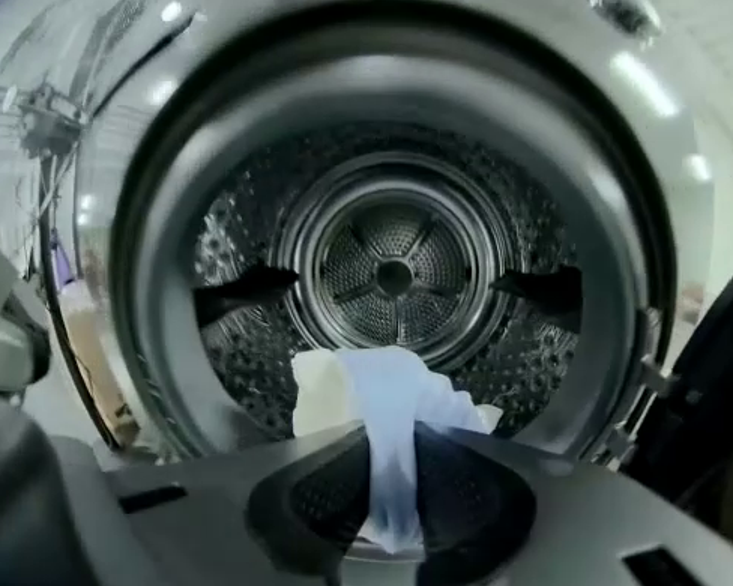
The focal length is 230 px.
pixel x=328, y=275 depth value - 0.586 metres
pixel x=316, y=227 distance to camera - 0.544 metres
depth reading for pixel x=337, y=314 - 0.605 metres
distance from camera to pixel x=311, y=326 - 0.591 metres
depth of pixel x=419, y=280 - 0.557 metres
